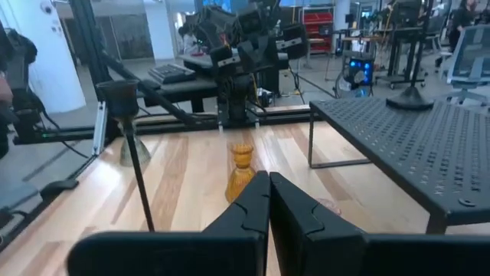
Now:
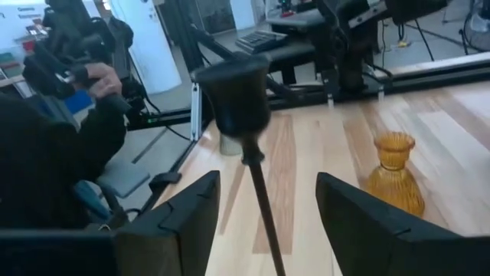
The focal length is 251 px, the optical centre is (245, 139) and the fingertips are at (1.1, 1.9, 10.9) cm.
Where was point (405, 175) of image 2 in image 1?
[251, 171]
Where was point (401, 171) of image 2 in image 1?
[248, 169]
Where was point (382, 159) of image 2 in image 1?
[236, 160]
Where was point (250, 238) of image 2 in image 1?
[138, 225]
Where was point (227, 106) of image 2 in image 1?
[117, 101]
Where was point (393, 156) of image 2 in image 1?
[241, 157]
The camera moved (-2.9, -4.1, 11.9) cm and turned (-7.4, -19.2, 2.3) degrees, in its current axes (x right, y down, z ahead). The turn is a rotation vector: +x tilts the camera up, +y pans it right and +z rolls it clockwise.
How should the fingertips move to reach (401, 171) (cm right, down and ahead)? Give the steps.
In image 1: (248, 169)
Lens distortion: small
Without the rotation = (248, 169) rotated by (7.4, 19.2, -2.3) degrees = (336, 135)
Shift in x = 336 - 401 = -65 px
Pixels from centre = 336 - 245 = 91 px
Depth = (focal length * move right - pixels from centre * move ahead) / shift = (251 * (-2.9) - 91 * 11.9) / (-65) = (-727.9 - 1082.9) / (-65) = -1810.8 / (-65) = 27.9 cm
Right of the camera ≈ 17.6 cm
Down from the camera ≈ 3.5 cm
From the fingertips = (right, down, depth) - fingertips = (17.6, 3.5, 27.9) - (1.1, 1.9, 10.9) = (16.5, 1.6, 17.0) cm
Between the fingers? no
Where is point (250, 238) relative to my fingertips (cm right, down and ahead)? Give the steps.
In image 1: (138, 225)
Lens distortion: small
Without the rotation = (138, 225) rotated by (7.4, 19.2, -2.3) degrees = (232, 187)
Shift in y = 187 - 238 = -51 px
Pixels from centre = 187 - 139 = 48 px
Depth = (focal length * move down - pixels from centre * move ahead) / shift = (251 * (-4.1) - 48 * 11.9) / (-51) = (-1029.1 - 571.2) / (-51) = -1600.3 / (-51) = 31.4 cm
Right of the camera = (x - centre x) * depth / focal length = (250 - 245) * 31.4 / 251 = 0.6 cm
Down from the camera = (y - centre y) * depth / focal length = (238 - 139) * 31.4 / 251 = 12.4 cm
From the fingertips = (right, down, depth) - fingertips = (0.6, 12.4, 31.4) - (1.1, 1.9, 10.9) = (-0.5, 10.5, 20.5) cm
Between the fingers? no
